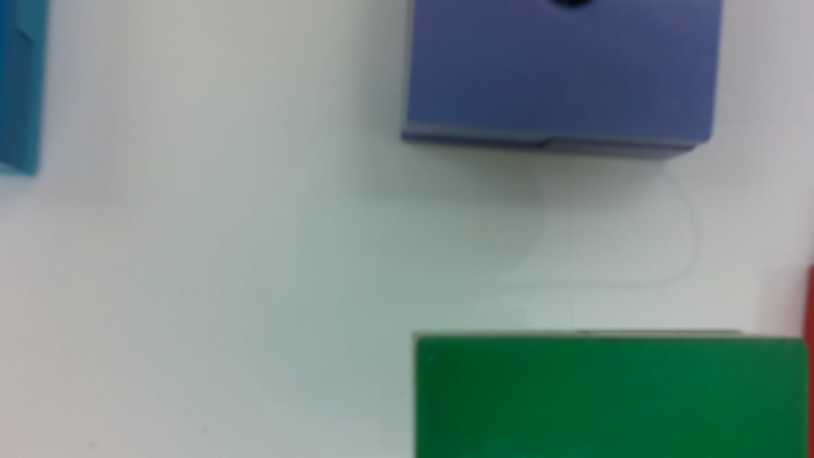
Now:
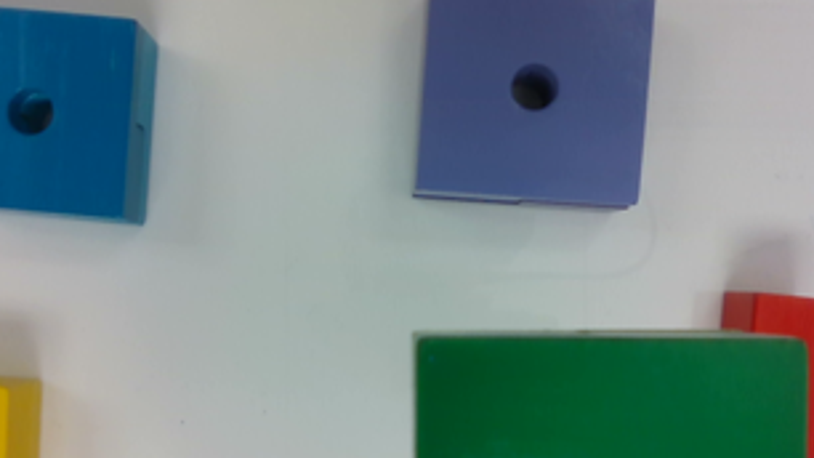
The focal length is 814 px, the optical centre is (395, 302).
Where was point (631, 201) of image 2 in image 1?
[701, 136]
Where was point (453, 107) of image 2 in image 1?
[458, 4]
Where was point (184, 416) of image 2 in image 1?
[92, 434]
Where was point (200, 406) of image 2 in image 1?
[114, 420]
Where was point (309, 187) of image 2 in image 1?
[262, 124]
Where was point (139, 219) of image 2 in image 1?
[26, 165]
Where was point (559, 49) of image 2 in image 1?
out of view
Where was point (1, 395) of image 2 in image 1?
out of view
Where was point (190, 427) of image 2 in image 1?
[100, 449]
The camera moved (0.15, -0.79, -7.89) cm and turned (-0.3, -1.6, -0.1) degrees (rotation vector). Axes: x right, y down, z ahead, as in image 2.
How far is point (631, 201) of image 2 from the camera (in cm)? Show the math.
In image 1: (701, 136)
Lens distortion: small
Without the rotation = (701, 136) rotated by (0.3, 1.6, 0.1) degrees = (728, 130)
Parallax in x = 728 − 631 = 97 px
Pixels from centre = 728 − 395 = 333 px
Depth = (focal length × move right − pixels from centre × move ahead) ÷ parallax = (814 × 0.15 − 333 × (-7.89)) ÷ 97 = (122.1 − (-2627.37)) ÷ 97 = 2749.47 ÷ 97 = 28.3 cm
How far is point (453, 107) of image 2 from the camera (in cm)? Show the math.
In image 1: (458, 4)
Lens distortion: small
Without the rotation = (458, 4) rotated by (0.3, 1.6, 0.1) degrees = (482, -1)
Parallax in y = -1 − 107 = -108 px
Pixels from centre = -1 − 302 = -303 px
Depth = (focal length × move down − pixels from centre × move ahead) ÷ parallax = (814 × (-0.79) − (-303) × (-7.89)) ÷ (-108) = (-643.06 − 2390.67) ÷ (-108) = -3033.73 ÷ (-108) = 28.1 cm
